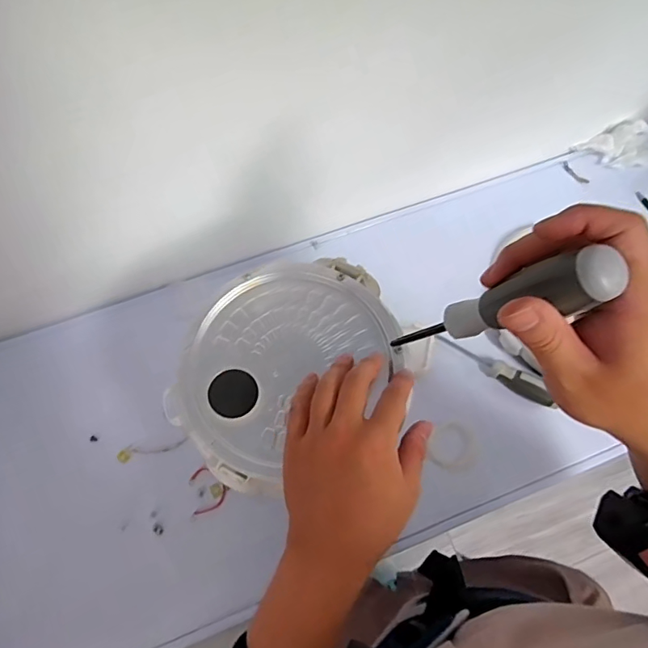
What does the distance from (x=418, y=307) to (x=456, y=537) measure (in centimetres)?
99.5

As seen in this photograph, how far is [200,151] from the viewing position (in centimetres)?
78.4

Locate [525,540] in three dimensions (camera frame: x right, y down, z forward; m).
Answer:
(0.586, 0.630, 1.450)

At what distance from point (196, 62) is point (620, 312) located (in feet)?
2.367

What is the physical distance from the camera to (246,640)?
1.085 feet

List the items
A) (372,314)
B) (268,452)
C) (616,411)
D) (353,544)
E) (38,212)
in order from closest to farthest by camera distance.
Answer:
(616,411)
(353,544)
(268,452)
(372,314)
(38,212)

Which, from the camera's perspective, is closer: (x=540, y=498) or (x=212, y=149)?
(x=212, y=149)

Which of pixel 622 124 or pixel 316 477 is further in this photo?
pixel 622 124

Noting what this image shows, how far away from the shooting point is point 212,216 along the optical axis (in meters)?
0.824

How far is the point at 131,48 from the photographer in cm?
71.3

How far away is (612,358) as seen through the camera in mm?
247

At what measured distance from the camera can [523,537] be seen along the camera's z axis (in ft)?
4.763

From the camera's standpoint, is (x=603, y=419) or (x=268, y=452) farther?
(x=268, y=452)

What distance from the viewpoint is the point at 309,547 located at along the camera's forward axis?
332 mm

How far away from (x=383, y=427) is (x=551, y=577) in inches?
14.04

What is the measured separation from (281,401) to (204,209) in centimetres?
50.0

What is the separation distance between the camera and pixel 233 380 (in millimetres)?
423

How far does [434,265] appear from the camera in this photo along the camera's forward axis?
0.792 metres

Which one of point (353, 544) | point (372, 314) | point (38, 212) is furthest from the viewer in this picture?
point (38, 212)

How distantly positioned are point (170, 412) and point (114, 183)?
46.8 cm

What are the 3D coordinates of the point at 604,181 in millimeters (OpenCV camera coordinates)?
(422, -214, 750)

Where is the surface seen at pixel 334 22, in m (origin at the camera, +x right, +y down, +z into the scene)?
(0.015, -0.449, 0.743)

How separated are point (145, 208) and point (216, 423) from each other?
0.499 m
